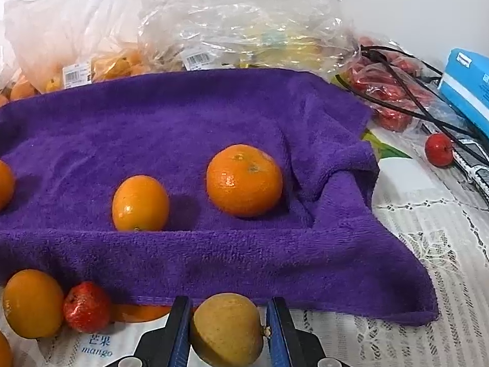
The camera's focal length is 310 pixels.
Q1. Compared with the lone red fruit at column 439, row 150, which side edge of the frame is the biggest closer to, left or right?
A1. left

Q2. Reading the picture upward from its lower edge, which comes last, the biggest or the russet-yellow fruit at column 227, row 331?
A2. the biggest

Q3. To grab the biggest from the side while staying clear of the lone red fruit at column 439, row 150, approach from its left or right side, camera's view?
A3. left

